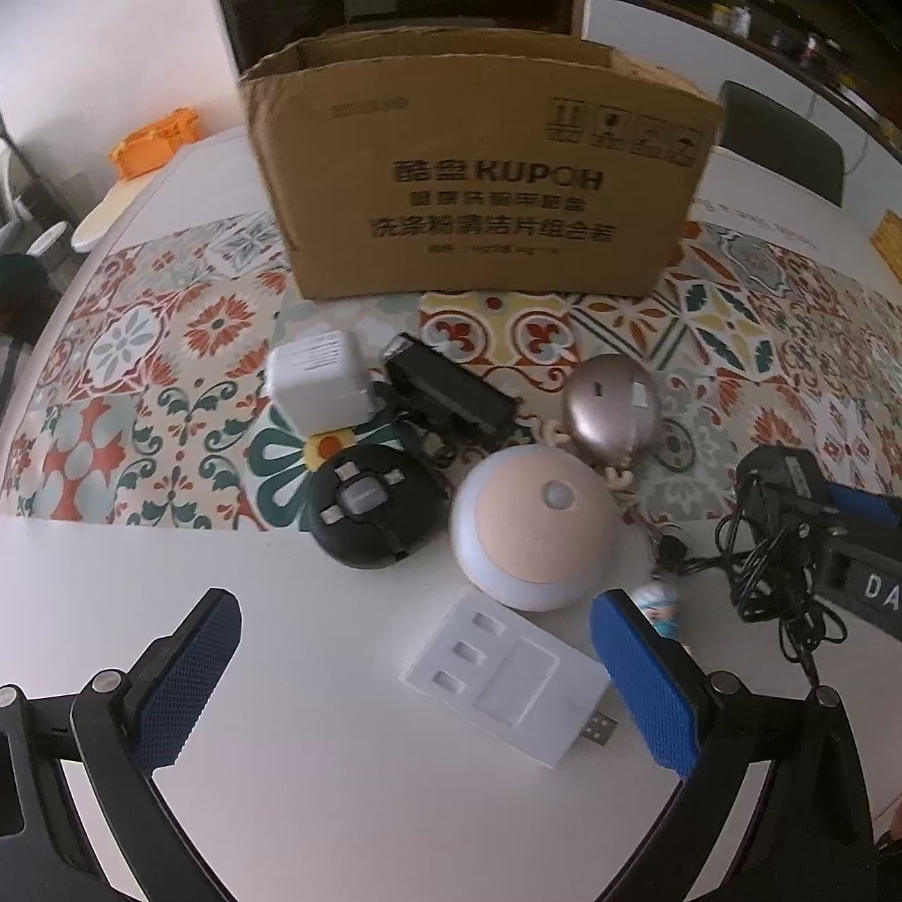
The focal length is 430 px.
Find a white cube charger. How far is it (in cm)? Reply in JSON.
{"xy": [316, 380], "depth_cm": 17.7}
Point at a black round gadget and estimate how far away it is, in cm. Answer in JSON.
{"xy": [375, 502], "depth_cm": 17.0}
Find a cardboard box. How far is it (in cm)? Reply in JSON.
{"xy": [420, 157], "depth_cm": 15.8}
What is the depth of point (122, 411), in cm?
23.4
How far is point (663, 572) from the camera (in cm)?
17.6
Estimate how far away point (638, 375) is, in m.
0.185
